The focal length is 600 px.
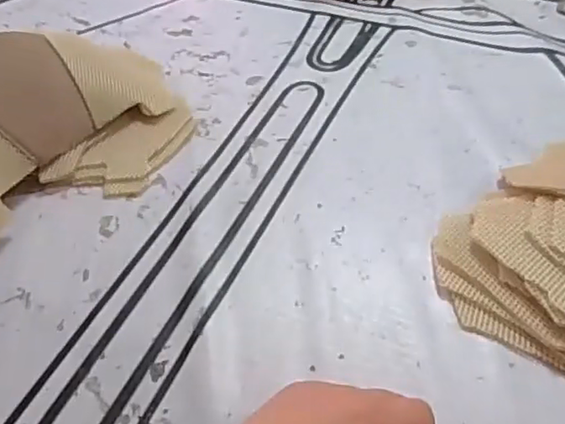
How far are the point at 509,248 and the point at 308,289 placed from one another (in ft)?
0.475

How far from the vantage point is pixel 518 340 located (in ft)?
1.369

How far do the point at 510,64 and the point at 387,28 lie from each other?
0.144 meters

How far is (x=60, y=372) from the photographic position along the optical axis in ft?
1.326

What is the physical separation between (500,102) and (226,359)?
37.3cm

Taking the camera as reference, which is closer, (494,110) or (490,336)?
(490,336)

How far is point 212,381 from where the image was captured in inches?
15.79

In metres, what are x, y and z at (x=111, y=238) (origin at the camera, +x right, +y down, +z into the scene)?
(-0.138, 0.020, 0.482)

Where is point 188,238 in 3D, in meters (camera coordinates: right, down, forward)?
(-0.076, 0.020, 0.482)

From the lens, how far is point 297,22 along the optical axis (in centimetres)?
71.1

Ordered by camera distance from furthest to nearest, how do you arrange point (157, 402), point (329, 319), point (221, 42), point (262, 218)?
point (221, 42) > point (262, 218) > point (329, 319) > point (157, 402)

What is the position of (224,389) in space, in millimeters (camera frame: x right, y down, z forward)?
(-38, 110, 397)

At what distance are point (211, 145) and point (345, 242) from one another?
16.4 cm

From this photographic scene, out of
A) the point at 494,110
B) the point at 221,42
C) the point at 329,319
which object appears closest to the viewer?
the point at 329,319

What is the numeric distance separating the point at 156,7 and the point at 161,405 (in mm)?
527

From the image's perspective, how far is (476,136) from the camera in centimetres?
56.4

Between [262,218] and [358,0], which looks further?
[358,0]

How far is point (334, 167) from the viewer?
21.07 inches

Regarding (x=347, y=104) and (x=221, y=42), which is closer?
(x=347, y=104)

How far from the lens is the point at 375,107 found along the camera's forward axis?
1.943 ft

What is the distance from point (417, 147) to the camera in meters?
0.554

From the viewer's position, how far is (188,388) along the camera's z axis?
1.310 ft

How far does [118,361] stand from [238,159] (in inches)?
8.34
